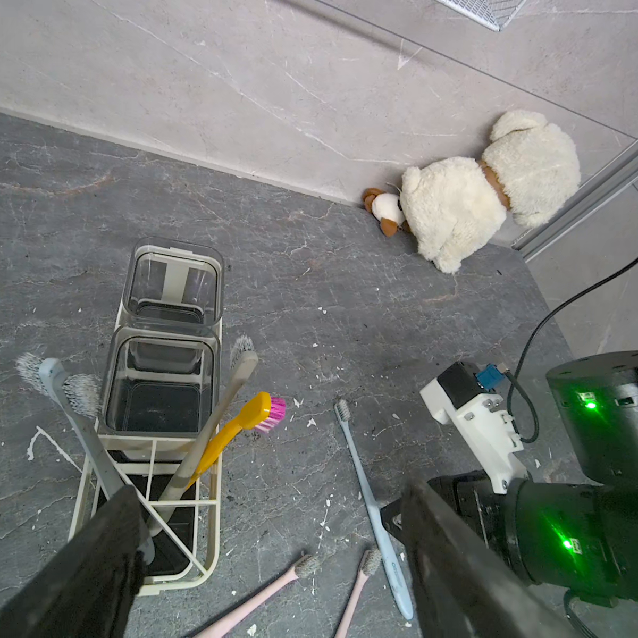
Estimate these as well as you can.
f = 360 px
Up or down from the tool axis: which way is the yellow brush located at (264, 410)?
down
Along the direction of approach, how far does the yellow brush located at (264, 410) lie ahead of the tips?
7.2 centimeters
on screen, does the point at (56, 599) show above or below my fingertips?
below
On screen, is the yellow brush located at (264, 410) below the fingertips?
no
